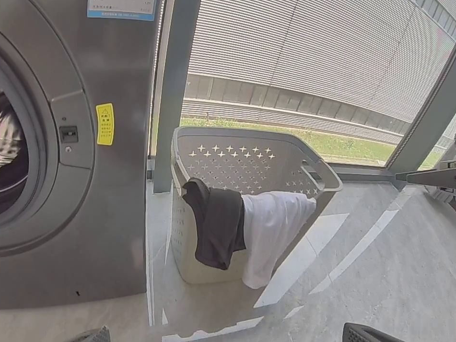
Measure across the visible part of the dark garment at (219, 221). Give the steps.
Physical size ~ 8.7 cm
Endpoints: (196, 226), (244, 216)
Apparent size = sqrt((244 - 196)**2 + (226 - 216)**2) = 49 px
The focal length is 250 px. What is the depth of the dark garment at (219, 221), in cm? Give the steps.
Distance = focal length * physical size / apparent size = 250 * 8.7 / 49 = 44.4 cm
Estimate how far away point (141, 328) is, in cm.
55.6
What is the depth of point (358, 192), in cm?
124.3
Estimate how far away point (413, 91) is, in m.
1.00
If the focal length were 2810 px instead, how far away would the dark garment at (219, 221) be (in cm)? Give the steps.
Distance = focal length * physical size / apparent size = 2810 * 8.7 / 49 = 498.9 cm
